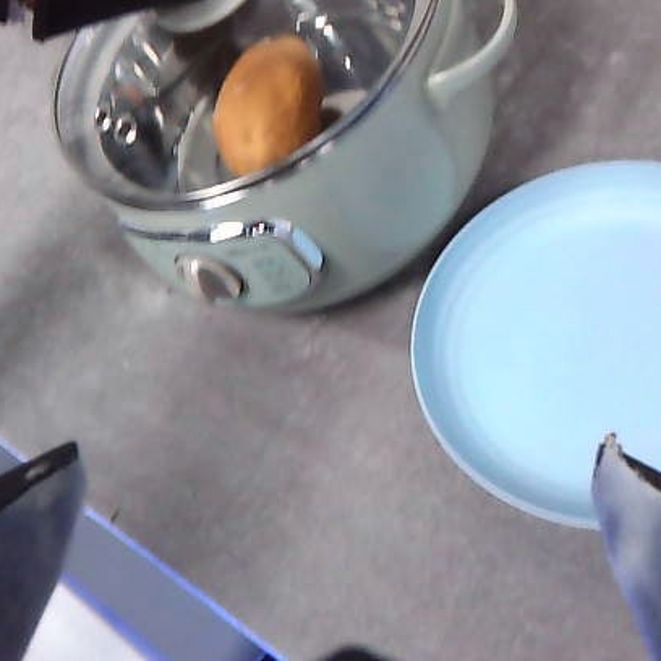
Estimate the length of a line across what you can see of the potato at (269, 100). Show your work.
True span ≈ 7.5 cm
Endpoints: (214, 134), (320, 70)
Span in the image = √((320 − 214)² + (134 − 70)²) = 124 px
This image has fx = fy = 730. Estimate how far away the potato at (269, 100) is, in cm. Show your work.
Distance from the camera = focal length × true span / span in the image = 730 × 7.5 / 124 = 44.2 cm
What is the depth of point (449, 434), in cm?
38.8
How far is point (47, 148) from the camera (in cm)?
65.7
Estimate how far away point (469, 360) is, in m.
0.41
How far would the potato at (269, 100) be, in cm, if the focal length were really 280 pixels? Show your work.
Distance from the camera = focal length × true span / span in the image = 280 × 7.5 / 124 = 16.9 cm
